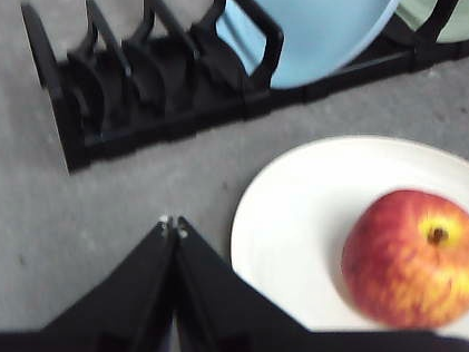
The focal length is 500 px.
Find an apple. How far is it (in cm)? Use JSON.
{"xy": [416, 264], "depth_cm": 26.0}
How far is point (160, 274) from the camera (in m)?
0.098
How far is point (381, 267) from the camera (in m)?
0.268
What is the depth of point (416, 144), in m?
0.366
